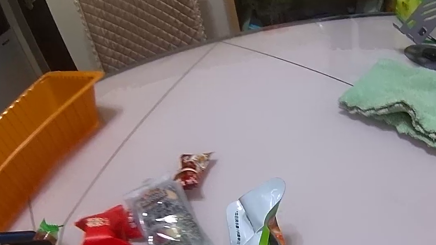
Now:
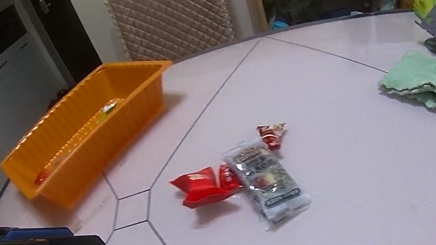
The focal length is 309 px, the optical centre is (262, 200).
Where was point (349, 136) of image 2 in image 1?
[291, 171]
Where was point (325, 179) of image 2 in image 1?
hidden
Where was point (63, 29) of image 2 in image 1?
[46, 26]
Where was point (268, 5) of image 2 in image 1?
[243, 7]
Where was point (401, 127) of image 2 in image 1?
[361, 159]
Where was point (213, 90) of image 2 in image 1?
[150, 105]
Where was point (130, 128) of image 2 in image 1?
[57, 149]
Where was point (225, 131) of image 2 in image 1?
[149, 158]
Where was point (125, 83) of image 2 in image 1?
[65, 94]
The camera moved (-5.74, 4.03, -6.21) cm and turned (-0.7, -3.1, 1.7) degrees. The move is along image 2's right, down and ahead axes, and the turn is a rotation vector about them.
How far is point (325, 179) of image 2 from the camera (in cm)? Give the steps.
In image 1: hidden, so can't triangulate
Depth ≈ 29.2 cm
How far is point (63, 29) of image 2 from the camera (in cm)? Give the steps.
In image 1: (46, 26)
Lens distortion: too large to triangulate
Depth ≈ 219.6 cm
